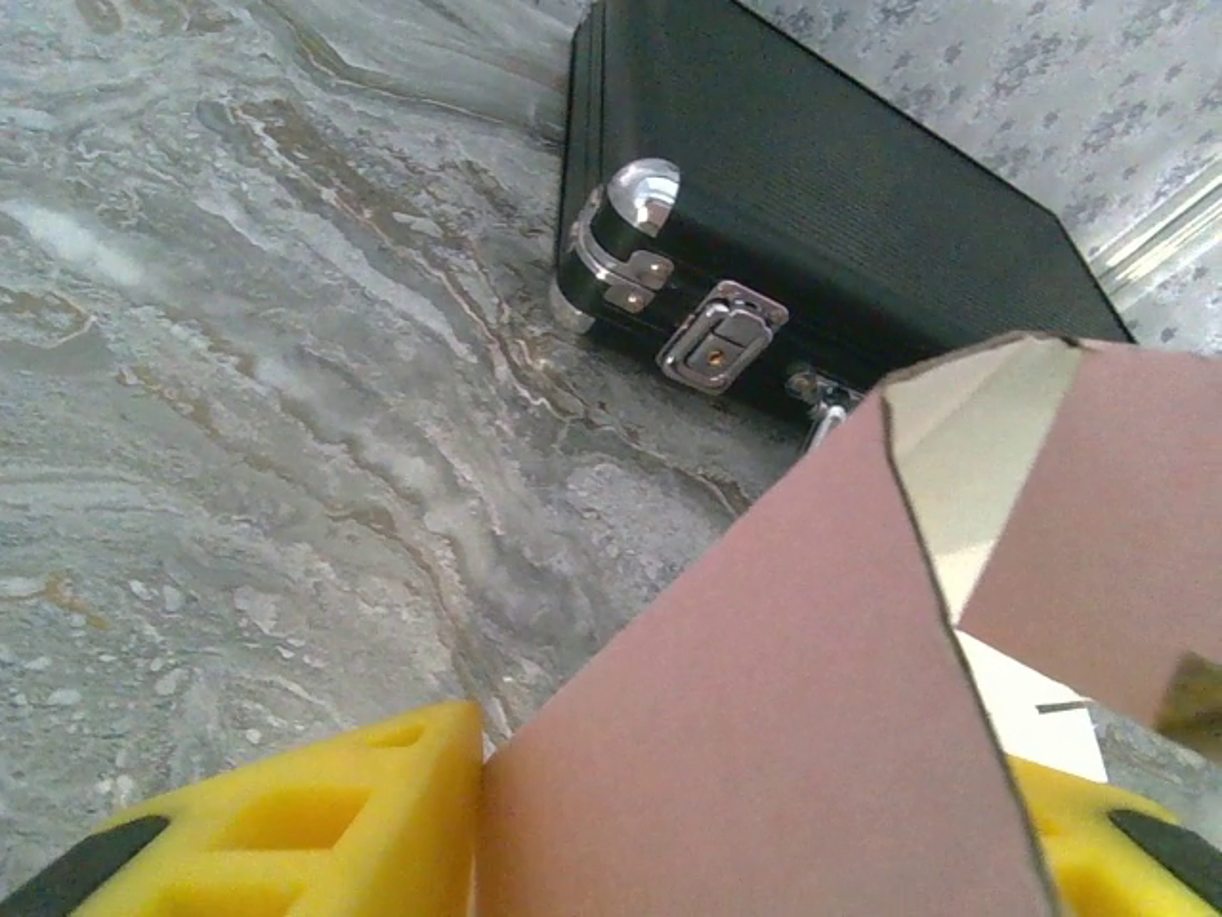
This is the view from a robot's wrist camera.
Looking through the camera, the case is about 23 cm away.
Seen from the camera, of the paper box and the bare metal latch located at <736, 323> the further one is the bare metal latch.
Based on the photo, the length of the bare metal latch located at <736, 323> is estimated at 4 cm.
